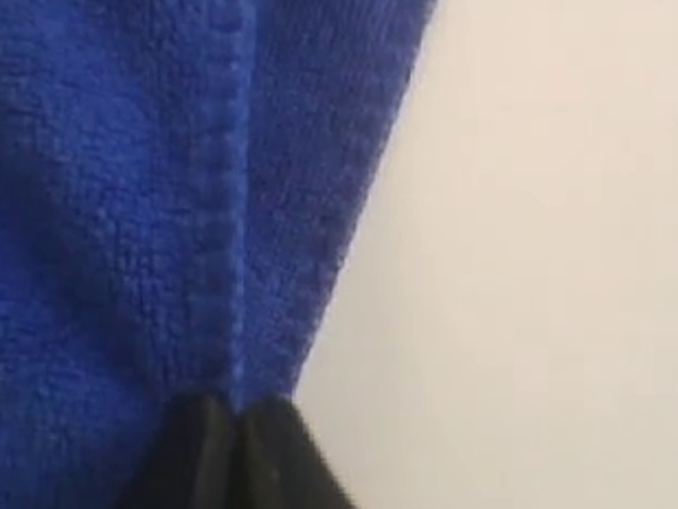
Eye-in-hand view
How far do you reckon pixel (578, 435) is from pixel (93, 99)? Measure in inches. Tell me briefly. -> Pixel (578, 435) and pixel (93, 99) sit about 3.4 inches from each other.
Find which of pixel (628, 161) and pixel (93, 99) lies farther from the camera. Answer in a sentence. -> Of pixel (628, 161) and pixel (93, 99), the one farther from the camera is pixel (628, 161).
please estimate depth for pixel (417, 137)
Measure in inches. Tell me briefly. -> Pixel (417, 137) lies at roughly 6.4 inches from the camera.
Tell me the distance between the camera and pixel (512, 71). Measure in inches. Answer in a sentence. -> From where the picture was taken, pixel (512, 71) is about 6.4 inches away.
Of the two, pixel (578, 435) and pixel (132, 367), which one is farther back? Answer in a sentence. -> Given pixel (578, 435) and pixel (132, 367), the farther one from the lens is pixel (578, 435).
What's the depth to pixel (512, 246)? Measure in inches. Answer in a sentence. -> As far as I can tell, pixel (512, 246) is 6.4 inches from the camera.
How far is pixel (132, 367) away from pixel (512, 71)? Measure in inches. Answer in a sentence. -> A string stretched from pixel (132, 367) to pixel (512, 71) would measure 2.8 inches.
